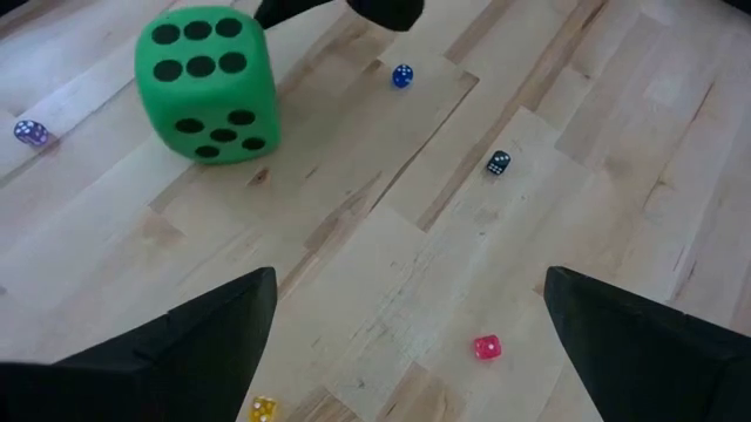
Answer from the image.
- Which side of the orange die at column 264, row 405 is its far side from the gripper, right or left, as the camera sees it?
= left
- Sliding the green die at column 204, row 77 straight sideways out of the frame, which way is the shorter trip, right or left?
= left
